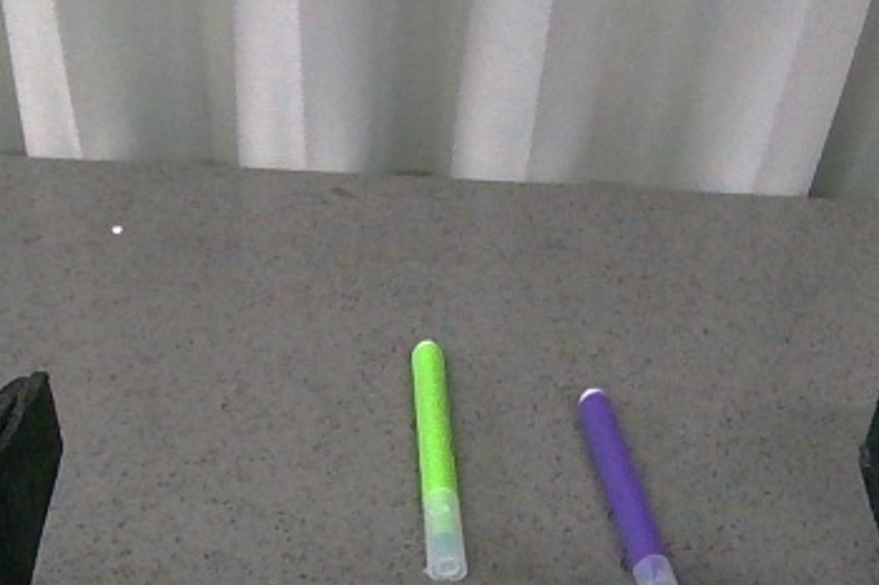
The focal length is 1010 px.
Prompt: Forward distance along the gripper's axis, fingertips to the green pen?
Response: Approx. 25.3 cm.

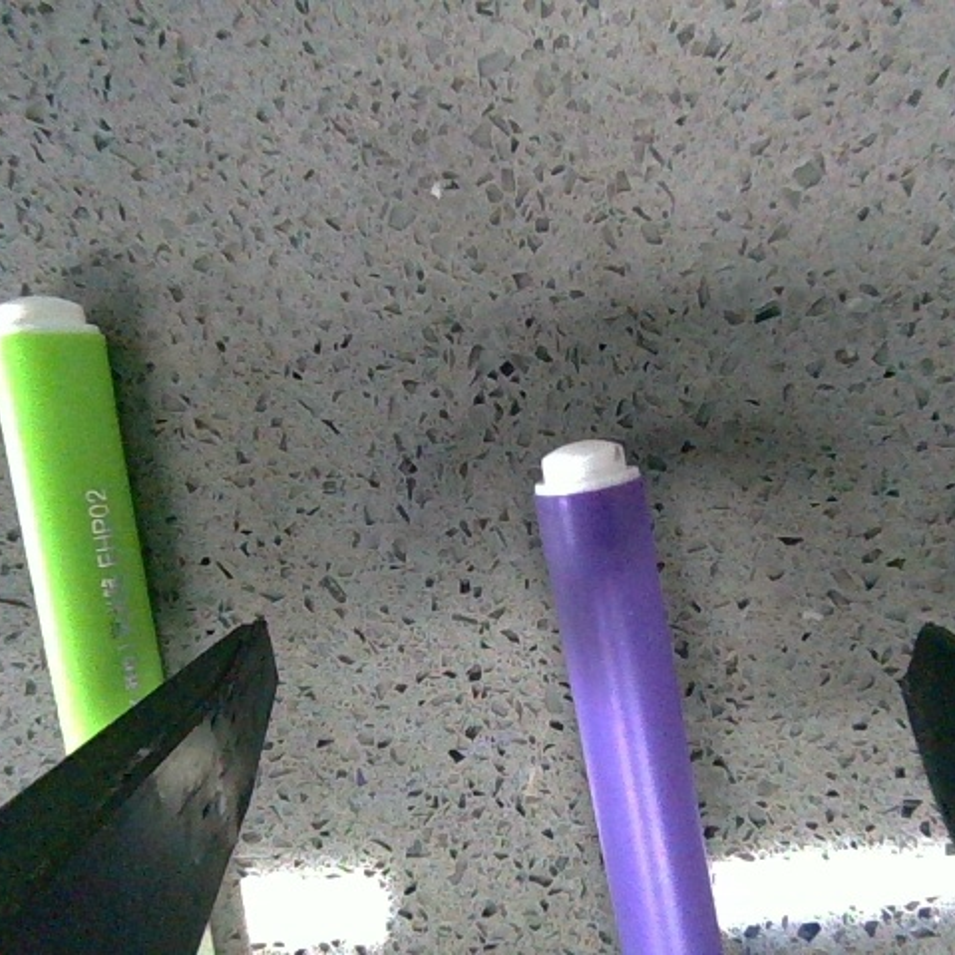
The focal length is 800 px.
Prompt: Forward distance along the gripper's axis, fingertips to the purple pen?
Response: Approx. 0.6 cm.

